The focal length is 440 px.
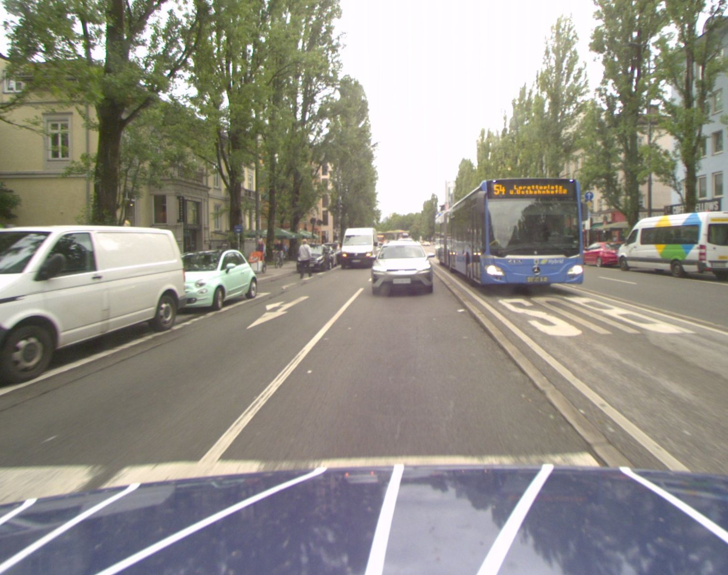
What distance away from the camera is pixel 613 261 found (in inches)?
908

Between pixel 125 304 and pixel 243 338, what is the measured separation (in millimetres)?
1964

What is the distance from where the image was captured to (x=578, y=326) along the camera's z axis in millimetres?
7394

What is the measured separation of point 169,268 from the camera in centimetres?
886

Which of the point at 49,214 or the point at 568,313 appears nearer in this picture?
the point at 568,313

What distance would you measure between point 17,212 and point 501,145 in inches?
2502

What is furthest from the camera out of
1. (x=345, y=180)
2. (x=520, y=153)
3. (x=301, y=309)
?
(x=345, y=180)

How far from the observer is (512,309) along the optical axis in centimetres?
974

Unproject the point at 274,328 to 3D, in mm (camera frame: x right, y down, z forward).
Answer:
(-1750, 791, 9219)

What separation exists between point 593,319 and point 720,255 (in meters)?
11.2

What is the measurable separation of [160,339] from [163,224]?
75.0 ft

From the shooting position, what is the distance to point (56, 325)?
6140 mm

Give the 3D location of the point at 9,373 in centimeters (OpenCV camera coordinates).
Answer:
(-401, 95, 553)

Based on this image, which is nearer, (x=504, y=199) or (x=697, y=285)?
(x=504, y=199)

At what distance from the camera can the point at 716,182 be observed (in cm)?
2911

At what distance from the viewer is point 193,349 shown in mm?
7709

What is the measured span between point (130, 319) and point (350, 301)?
592 centimetres

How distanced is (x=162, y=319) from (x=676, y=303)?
1165 cm

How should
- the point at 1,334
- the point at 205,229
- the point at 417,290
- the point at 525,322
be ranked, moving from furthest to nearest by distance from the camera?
1. the point at 205,229
2. the point at 417,290
3. the point at 525,322
4. the point at 1,334

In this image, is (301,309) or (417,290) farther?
(417,290)

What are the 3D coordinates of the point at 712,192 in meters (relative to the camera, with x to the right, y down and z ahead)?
(25.38, -6.81, 29.37)

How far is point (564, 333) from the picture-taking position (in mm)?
7001

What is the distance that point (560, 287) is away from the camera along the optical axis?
35.0 feet
